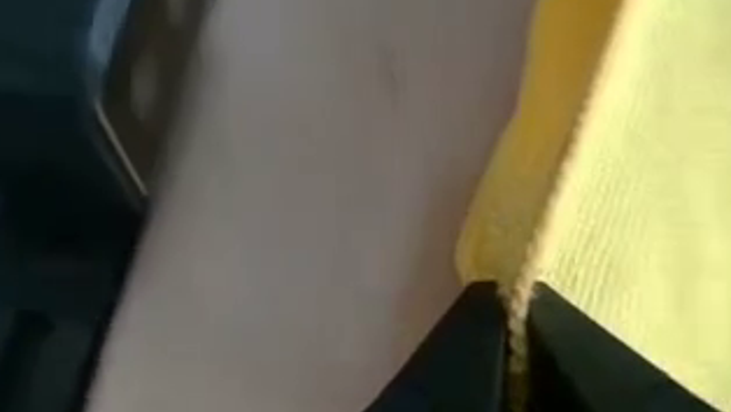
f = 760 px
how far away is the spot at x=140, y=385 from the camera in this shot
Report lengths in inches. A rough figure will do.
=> 5 inches, roughly.
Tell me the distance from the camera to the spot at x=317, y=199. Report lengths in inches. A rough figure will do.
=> Roughly 6 inches.
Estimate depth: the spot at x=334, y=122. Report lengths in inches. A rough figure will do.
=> Looks like 6 inches.
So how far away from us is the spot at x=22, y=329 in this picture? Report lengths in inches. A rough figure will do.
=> Its depth is about 5 inches.
